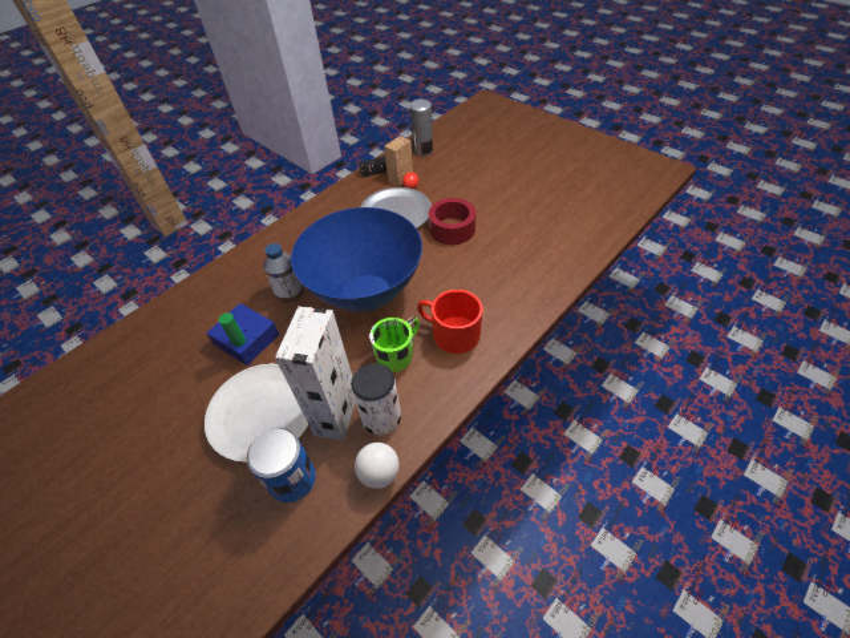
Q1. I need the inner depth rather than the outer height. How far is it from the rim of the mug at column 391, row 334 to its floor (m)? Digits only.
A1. 0.069

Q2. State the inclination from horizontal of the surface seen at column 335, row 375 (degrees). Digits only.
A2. 90

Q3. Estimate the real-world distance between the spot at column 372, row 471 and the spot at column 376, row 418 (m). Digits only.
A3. 0.082

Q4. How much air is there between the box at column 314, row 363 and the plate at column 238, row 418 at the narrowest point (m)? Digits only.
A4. 0.009

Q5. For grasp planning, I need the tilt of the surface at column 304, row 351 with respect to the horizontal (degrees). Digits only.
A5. 0

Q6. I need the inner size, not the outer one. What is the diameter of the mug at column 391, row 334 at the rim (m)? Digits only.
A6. 0.064

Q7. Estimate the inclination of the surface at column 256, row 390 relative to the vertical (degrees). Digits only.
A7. 89

